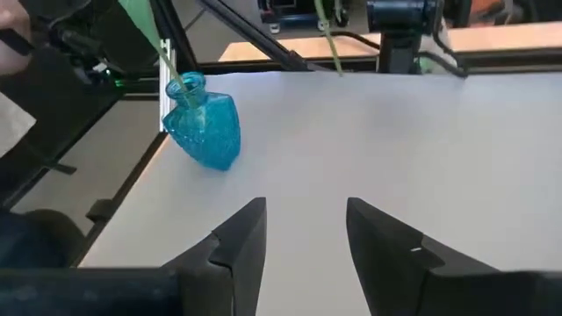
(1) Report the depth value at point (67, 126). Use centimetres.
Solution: around 194.7 centimetres
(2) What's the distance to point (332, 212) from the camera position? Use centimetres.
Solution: around 31.4 centimetres
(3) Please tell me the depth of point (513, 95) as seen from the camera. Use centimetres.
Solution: around 37.6 centimetres
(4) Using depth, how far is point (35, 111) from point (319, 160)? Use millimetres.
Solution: around 2140 millimetres
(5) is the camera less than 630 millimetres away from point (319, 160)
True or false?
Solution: true
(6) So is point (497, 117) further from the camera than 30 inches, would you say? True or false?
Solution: false
